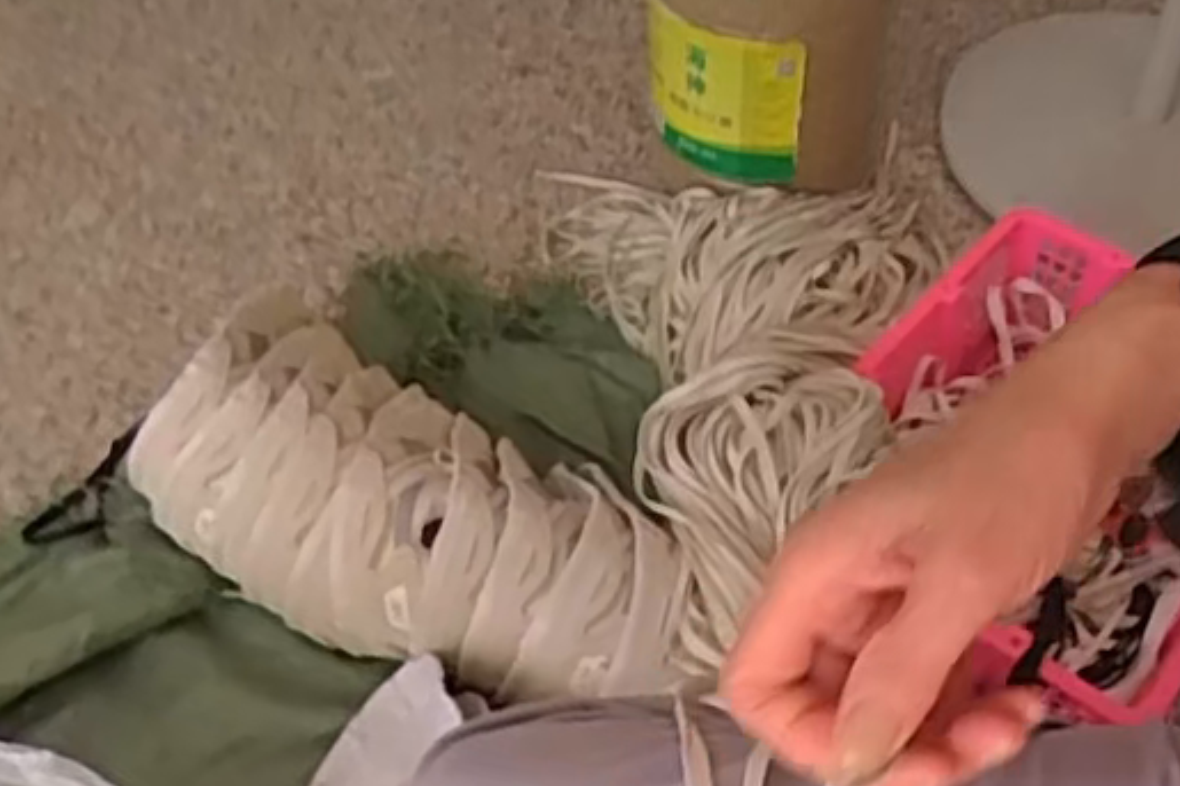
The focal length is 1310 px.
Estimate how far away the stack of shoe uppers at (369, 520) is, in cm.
87.7
